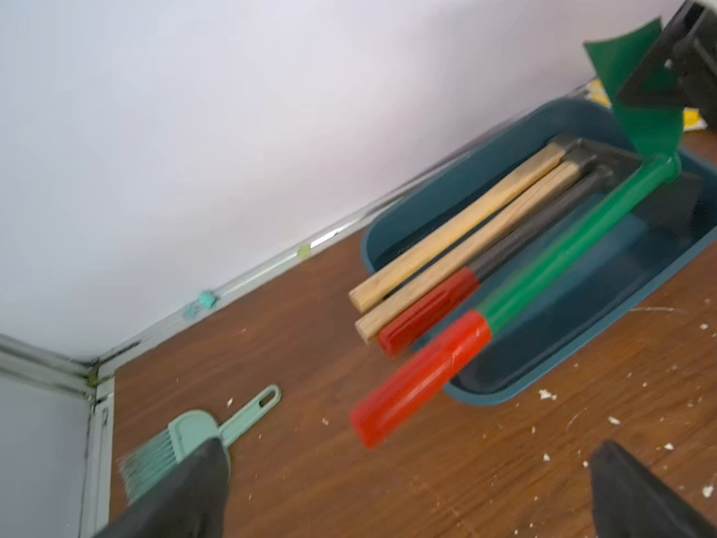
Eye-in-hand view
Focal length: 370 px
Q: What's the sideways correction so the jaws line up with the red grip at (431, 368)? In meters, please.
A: 0.017 m right
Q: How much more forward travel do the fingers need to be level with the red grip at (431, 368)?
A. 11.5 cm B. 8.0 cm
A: A. 11.5 cm
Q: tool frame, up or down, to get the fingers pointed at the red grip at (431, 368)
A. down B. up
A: A. down
